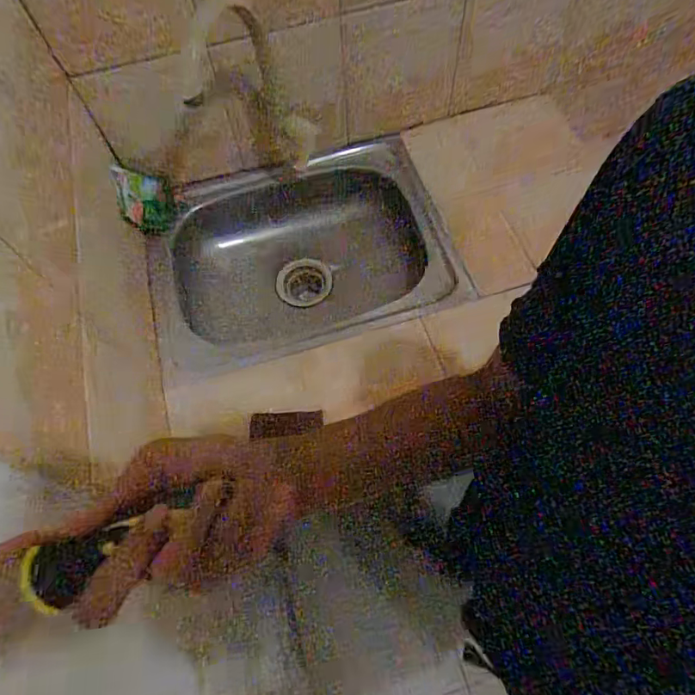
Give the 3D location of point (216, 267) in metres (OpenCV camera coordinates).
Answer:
(-0.242, -0.147, 0.949)

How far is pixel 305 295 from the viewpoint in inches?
38.40

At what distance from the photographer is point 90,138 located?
77.3cm

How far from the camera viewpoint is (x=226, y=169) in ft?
2.915

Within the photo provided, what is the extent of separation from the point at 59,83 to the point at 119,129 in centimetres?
10.5

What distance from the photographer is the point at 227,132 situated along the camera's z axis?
2.665ft

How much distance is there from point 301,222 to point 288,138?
15.2cm

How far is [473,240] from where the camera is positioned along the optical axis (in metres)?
0.800

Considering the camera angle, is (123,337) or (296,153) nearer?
(123,337)

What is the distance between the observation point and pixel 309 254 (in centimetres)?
96.8

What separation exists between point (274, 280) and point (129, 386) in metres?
0.349

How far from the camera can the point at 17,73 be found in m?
0.649

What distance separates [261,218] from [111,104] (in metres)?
0.295

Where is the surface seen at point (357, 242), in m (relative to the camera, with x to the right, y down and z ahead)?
(0.018, -0.197, 0.961)

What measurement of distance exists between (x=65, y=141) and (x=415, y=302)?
1.870ft

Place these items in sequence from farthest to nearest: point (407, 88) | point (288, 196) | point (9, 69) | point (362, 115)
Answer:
point (288, 196) → point (362, 115) → point (407, 88) → point (9, 69)

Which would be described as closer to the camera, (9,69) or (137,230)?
(9,69)

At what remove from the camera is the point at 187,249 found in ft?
3.029

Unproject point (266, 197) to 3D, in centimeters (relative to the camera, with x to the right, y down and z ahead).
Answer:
(-14.7, -27.1, 92.8)

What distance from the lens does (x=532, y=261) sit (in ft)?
2.521

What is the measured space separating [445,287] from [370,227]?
0.240m

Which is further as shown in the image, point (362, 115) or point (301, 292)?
point (301, 292)

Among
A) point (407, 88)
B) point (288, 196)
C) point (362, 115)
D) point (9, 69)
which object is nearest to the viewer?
point (9, 69)
